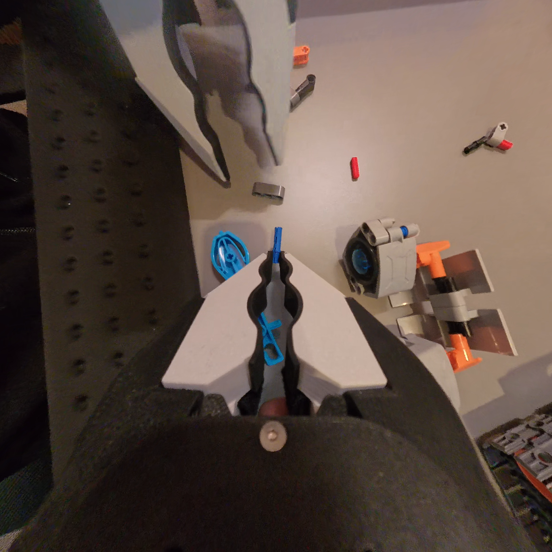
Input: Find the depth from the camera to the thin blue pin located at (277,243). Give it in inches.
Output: approximately 6.0 in
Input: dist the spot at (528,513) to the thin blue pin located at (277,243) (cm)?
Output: approximately 22.9 cm
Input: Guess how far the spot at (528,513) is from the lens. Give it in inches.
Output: approximately 5.6 in
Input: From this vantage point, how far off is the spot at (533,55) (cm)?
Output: approximately 18.7 cm
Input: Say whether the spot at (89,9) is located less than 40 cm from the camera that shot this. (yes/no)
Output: yes
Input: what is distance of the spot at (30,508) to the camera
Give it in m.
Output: approximately 0.262 m
